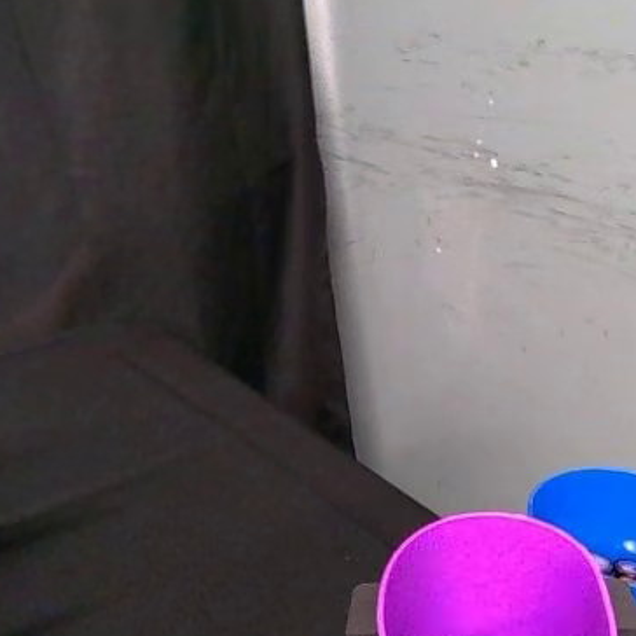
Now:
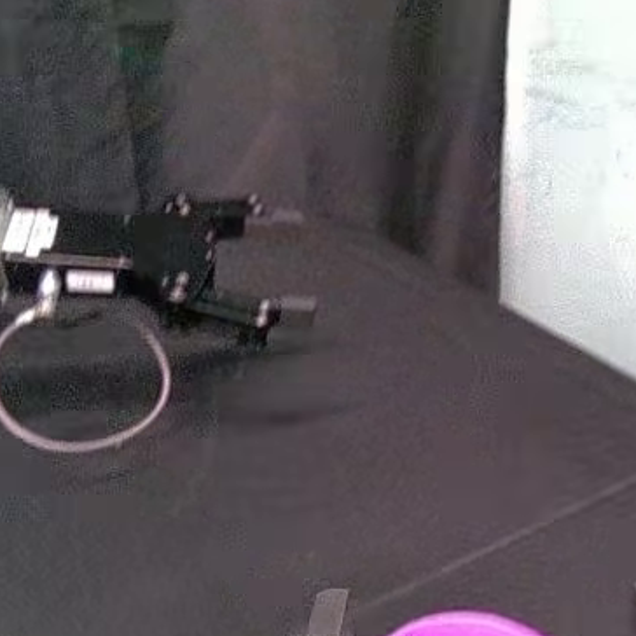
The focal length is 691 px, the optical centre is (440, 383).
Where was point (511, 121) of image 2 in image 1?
[329, 187]
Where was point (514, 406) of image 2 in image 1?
[278, 576]
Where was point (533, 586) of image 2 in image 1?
out of view
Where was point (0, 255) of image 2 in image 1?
out of view
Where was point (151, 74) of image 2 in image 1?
out of view
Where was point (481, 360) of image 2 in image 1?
[256, 511]
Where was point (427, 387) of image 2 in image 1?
[184, 563]
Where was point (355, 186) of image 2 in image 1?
[158, 284]
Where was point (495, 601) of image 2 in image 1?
out of view
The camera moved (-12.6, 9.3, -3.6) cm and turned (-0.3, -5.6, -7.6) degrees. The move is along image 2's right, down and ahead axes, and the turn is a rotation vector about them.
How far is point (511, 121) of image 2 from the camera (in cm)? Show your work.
In image 1: (329, 187)
Lens distortion: small
Without the rotation = (329, 187) rotated by (0.3, 5.6, 7.6) degrees = (424, 176)
Shift in x = 424 - 511 = -87 px
Pixels from centre = 424 - 440 = -16 px
Depth = (focal length * move right - pixels from centre * move ahead) / shift = (691 * (-12.6) - (-16) * (-3.6)) / (-87) = (-8706.6 - 57.6) / (-87) = -8764.2 / (-87) = 100.7 cm
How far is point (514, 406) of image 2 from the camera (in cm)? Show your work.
In image 1: (278, 576)
Lens distortion: small
Without the rotation = (278, 576) rotated by (0.3, 5.6, 7.6) degrees = (325, 550)
Shift in x = 325 - 514 = -189 px
Pixels from centre = 325 - 440 = -115 px
Depth = (focal length * move right - pixels from centre * move ahead) / shift = (691 * (-12.6) - (-115) * (-3.6)) / (-189) = (-8706.6 - 414) / (-189) = -9120.6 / (-189) = 48.3 cm
